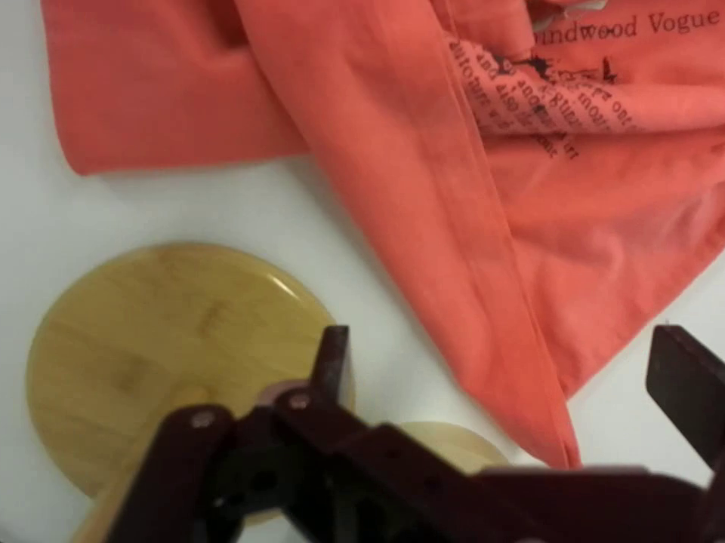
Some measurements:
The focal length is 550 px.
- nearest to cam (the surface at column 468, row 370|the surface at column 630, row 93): The surface at column 630, row 93
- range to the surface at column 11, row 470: 31.4 cm
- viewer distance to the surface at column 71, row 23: 23.7 cm
